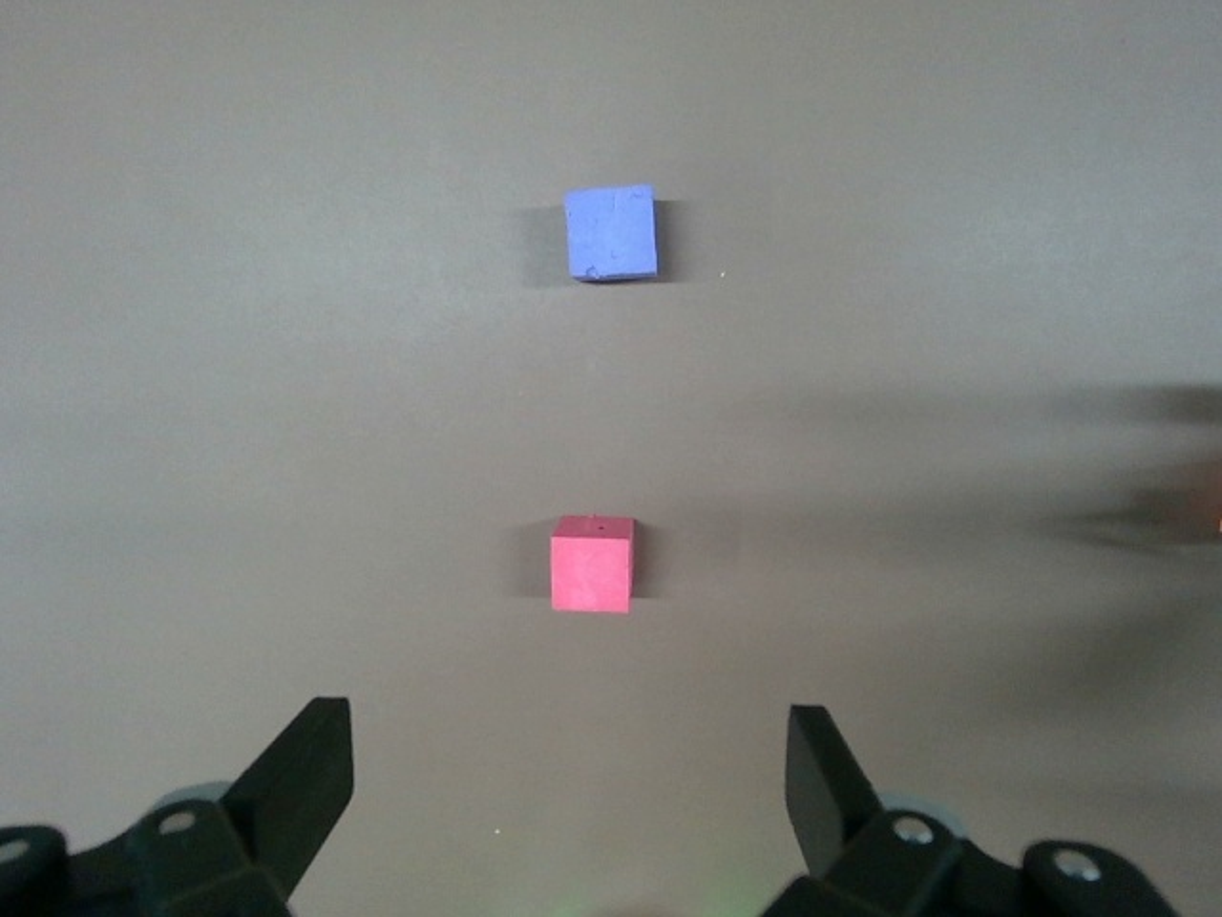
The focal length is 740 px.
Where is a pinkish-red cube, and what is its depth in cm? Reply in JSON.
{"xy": [592, 566], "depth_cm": 56.1}
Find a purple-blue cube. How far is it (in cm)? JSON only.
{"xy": [613, 234], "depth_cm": 50.9}
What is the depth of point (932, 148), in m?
0.543
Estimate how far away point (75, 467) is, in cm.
63.1
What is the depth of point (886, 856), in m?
0.100
